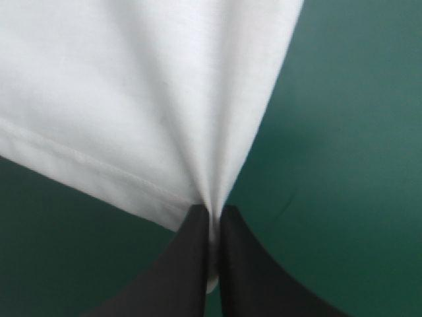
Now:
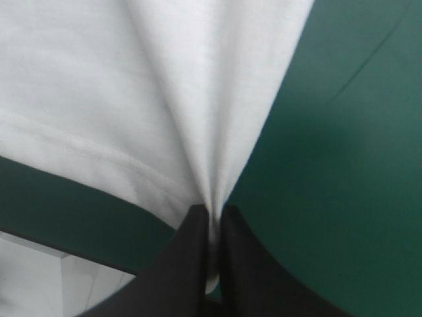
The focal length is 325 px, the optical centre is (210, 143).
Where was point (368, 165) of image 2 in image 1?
hidden
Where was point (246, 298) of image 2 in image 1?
on the gripper
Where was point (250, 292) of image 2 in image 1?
on the gripper
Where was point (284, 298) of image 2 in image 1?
on the gripper
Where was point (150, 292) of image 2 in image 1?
on the gripper
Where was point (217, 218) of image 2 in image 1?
on the gripper
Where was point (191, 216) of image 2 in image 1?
on the gripper
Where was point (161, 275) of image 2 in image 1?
on the gripper
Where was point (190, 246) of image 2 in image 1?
on the gripper
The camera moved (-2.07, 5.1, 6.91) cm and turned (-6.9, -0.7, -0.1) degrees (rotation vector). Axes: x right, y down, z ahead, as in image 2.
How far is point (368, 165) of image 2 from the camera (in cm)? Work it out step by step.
Match in image 1: hidden, so can't triangulate
Depth ~ 13.4 cm
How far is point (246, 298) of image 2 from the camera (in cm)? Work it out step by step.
Match in image 1: it moves with the camera, so can't triangulate
Depth ~ 6.5 cm
